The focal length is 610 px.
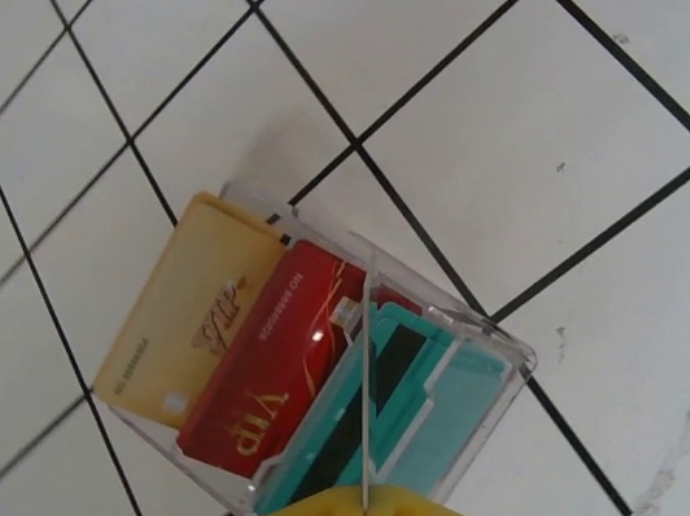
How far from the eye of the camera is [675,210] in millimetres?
212

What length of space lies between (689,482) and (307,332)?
0.14m

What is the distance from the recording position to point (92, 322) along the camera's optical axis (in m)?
0.34

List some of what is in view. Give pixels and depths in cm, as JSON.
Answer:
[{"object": "red card", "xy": [271, 370], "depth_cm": 21.8}, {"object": "gold card", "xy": [189, 312], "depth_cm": 22.4}]

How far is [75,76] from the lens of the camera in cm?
37.2

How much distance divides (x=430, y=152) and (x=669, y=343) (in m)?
0.12

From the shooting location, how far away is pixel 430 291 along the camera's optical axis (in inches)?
9.68

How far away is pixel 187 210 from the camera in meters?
0.22

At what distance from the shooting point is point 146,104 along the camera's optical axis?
13.41 inches

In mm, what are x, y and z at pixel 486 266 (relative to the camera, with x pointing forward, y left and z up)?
(239, -56, -3)

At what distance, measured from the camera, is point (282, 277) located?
212 millimetres

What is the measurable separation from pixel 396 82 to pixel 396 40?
0.02 meters

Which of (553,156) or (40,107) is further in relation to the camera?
(40,107)

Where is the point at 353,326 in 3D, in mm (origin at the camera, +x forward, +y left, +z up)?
(213, -3, -24)

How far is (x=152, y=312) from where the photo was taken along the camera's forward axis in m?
0.22

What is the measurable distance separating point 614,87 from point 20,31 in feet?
1.20

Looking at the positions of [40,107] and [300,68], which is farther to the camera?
[40,107]

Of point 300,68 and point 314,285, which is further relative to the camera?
point 300,68
